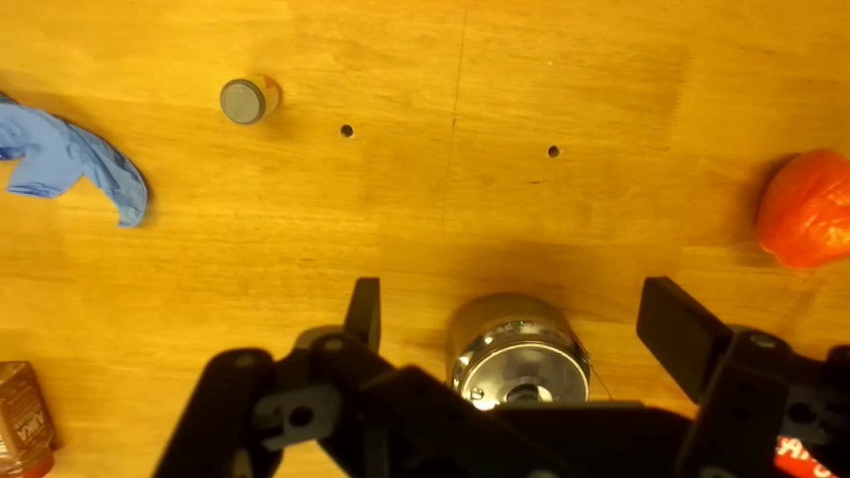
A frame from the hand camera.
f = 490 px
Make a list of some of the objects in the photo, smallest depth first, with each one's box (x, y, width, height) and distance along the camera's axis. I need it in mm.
red plastic-wrapped object: [757, 149, 93, 119], 344 mm
shiny metal canister: [446, 293, 144, 117], 353 mm
blue glove: [0, 93, 147, 134], 377 mm

